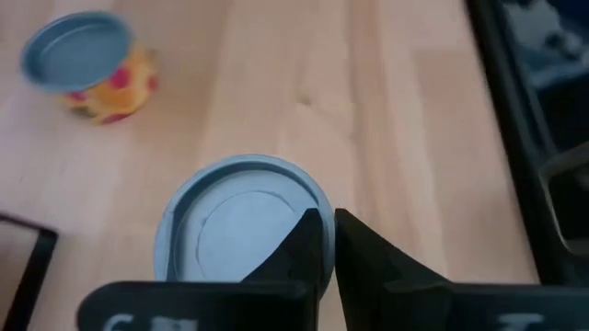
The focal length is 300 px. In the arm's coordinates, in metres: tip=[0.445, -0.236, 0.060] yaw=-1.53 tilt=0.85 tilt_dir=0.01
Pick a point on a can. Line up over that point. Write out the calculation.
Can: pixel (86, 62)
Where the gripper would land: (312, 254)
Gap right in the image ~ -0.136 m
Gap up in the image ~ 0.106 m
Image right, in the arm's axes = (cos(yaw), sin(yaw)) = (cos(-1.53), sin(-1.53)) = (0.041, -0.999)
Image up, in the arm's axes = (-sin(yaw), cos(yaw)) = (0.999, 0.041)
Move = gap right * image right + gap up * image up = -0.136 * (0.041, -0.999) + 0.106 * (0.999, 0.041) = (0.100, 0.140) m
Goal = tip + move = (0.445, -0.236) + (0.100, 0.140) = (0.545, -0.096) m
Length of the move = sqrt(0.100**2 + 0.140**2) = 0.172 m
Lined up before the move (within 0.02 m)? 0.172 >= 0.02, so no
